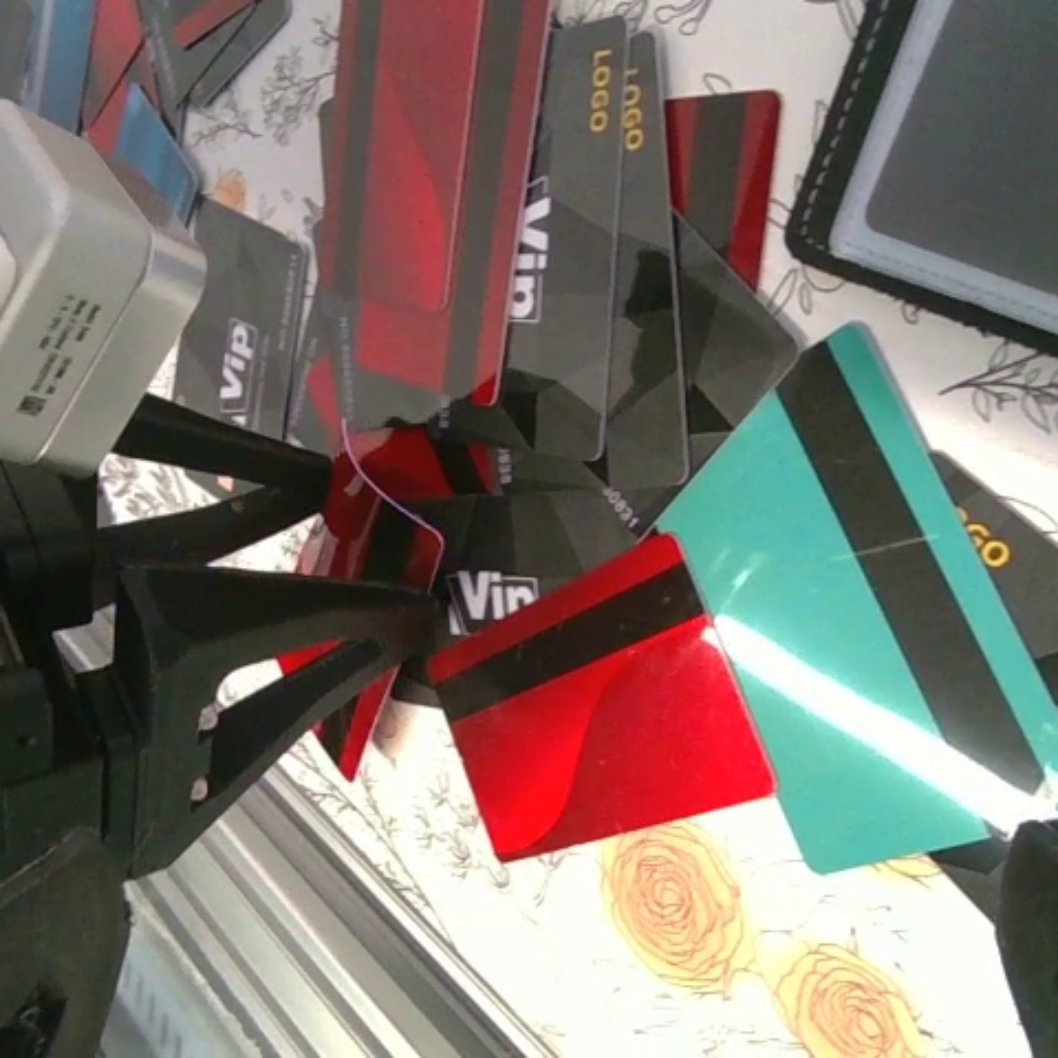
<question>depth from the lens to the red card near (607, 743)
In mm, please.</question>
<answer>Looks like 204mm.</answer>
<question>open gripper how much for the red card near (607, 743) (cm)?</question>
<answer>My estimate is 5cm.</answer>
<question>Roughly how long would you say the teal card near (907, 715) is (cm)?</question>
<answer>Best guess, 8cm.</answer>
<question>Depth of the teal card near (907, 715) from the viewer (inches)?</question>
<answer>The teal card near (907, 715) sits about 6in away.</answer>
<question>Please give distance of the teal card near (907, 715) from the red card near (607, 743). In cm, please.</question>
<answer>I'd say 7cm.</answer>
